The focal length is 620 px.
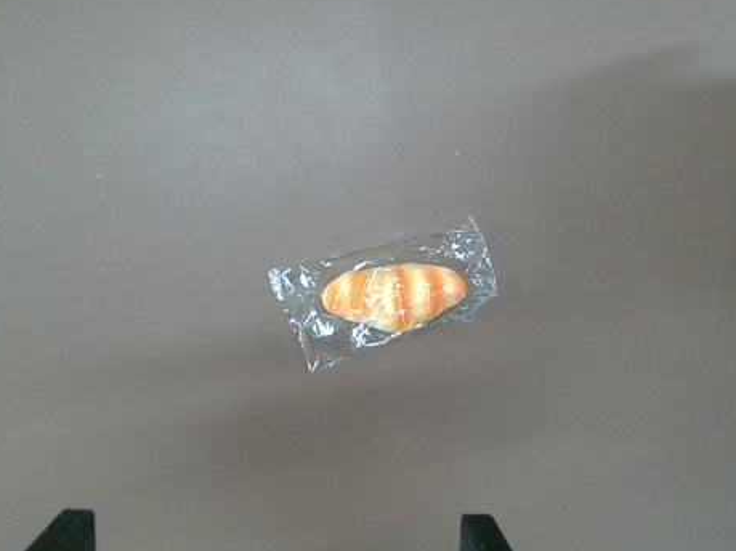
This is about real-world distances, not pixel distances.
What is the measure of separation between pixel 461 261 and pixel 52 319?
1.299 ft

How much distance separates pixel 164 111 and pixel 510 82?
32.1 centimetres

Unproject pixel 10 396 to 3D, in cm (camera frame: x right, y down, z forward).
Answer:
(-35.0, 11.8, 57.8)

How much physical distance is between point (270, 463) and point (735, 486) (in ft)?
1.574

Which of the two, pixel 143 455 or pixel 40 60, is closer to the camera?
pixel 40 60

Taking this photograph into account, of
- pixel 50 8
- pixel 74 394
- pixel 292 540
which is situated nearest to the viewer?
pixel 50 8

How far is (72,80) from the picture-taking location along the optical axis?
549 millimetres

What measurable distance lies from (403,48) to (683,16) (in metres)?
0.261

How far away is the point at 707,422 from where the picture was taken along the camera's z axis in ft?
2.141

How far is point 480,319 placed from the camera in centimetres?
61.5

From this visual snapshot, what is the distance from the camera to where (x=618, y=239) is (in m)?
0.620

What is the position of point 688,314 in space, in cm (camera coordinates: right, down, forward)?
(31.5, 3.9, 63.7)

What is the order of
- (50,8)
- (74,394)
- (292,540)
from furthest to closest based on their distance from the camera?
(292,540) > (74,394) > (50,8)

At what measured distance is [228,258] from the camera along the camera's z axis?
0.584 meters

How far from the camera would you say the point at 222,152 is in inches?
22.51

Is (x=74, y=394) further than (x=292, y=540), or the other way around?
(x=292, y=540)

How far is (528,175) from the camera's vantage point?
0.604 meters

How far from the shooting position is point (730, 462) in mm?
661

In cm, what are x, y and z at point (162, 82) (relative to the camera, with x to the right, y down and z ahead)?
(-18.8, -17.7, 55.8)

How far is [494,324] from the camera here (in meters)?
0.618

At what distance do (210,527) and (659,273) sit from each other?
0.513m

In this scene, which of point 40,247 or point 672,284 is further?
point 672,284

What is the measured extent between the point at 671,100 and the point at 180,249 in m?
0.482
